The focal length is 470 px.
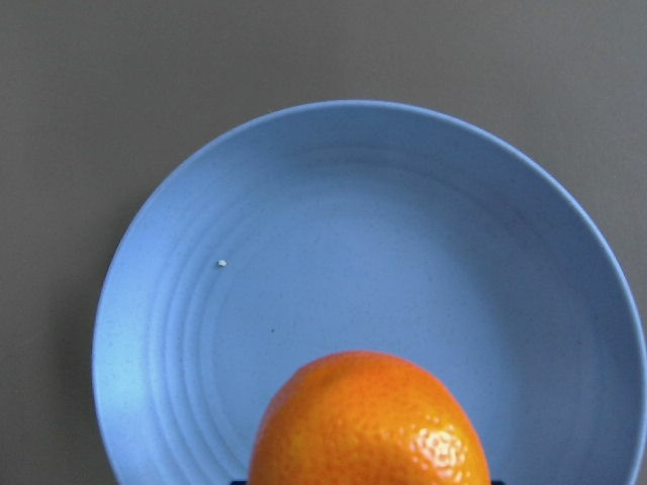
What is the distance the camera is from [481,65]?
0.210m

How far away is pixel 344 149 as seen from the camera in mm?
204

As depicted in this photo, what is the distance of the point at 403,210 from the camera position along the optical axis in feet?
0.693

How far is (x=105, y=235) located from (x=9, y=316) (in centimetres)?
7.4

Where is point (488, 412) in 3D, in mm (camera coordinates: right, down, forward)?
(72, 75, 205)

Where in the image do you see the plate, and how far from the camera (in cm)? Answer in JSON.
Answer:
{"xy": [354, 231], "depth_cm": 21.7}

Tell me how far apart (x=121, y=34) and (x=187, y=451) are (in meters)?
0.213

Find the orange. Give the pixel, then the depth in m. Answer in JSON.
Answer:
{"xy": [369, 425], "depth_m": 0.115}

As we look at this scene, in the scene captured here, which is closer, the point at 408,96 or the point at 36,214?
the point at 408,96

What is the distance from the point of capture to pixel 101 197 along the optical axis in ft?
0.810

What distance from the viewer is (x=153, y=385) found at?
0.219m

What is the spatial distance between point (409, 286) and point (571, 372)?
0.074m

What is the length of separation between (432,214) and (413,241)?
15 millimetres

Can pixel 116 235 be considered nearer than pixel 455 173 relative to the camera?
No

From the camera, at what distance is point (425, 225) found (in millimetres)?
210

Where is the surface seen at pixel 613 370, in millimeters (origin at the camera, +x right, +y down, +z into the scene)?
(113, 51, 183)

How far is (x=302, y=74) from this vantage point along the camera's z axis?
0.743ft

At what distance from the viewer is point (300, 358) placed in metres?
0.222

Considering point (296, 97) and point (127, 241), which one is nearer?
point (127, 241)
